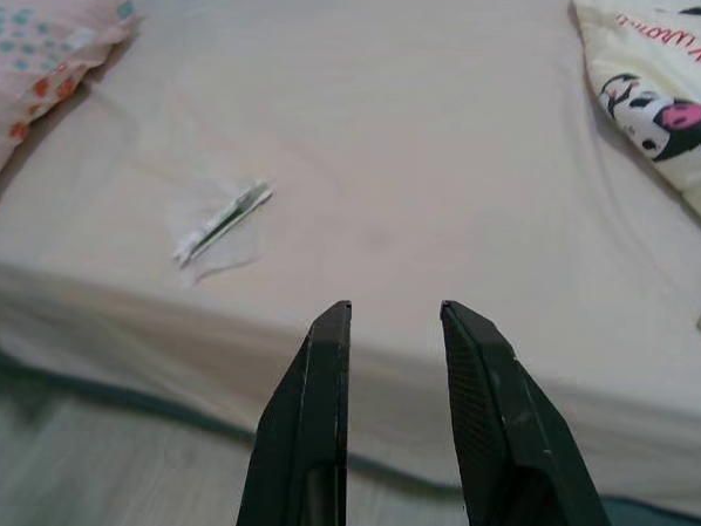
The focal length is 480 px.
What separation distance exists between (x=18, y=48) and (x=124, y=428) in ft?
2.010

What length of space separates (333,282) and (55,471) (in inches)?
26.50

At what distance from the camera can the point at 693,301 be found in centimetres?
45.4

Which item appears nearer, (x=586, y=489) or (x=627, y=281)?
(x=586, y=489)

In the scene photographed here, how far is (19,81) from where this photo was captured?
22.59 inches

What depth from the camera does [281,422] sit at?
74 millimetres

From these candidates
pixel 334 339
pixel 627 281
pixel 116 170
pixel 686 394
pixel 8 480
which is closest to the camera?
pixel 334 339

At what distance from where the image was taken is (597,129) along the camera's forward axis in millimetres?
616

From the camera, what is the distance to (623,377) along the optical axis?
1.356ft

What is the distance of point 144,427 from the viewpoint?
0.849m

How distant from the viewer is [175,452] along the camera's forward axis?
819 millimetres

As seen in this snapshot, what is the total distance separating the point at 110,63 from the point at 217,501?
711 mm

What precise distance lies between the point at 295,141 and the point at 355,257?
0.678ft

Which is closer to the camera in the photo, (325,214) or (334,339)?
(334,339)

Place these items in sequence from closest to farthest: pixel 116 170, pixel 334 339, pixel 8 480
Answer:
pixel 334 339
pixel 116 170
pixel 8 480

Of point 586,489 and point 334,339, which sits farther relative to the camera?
point 334,339

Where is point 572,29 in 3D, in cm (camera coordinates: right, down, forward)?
(36.6, -38.5, 78.6)

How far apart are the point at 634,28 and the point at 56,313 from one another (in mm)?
840

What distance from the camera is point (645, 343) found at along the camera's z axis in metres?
0.431

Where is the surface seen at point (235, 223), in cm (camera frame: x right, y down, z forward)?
(-12.8, -4.4, 53.6)

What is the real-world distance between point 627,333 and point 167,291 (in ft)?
1.452

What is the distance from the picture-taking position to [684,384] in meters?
0.407

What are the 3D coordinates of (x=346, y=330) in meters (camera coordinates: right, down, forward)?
(-0.001, 0.013, 0.092)
